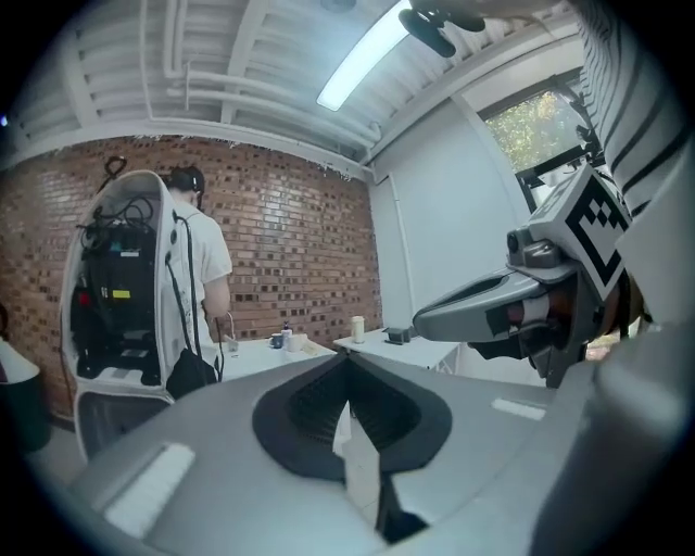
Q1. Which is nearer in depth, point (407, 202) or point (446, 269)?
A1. point (446, 269)

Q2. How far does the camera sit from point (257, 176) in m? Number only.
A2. 1.13

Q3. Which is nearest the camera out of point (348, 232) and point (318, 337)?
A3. point (318, 337)

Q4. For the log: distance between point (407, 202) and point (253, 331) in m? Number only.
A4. 1.67

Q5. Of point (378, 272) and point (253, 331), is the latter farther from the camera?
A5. No.

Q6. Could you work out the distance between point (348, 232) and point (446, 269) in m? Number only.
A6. 0.95

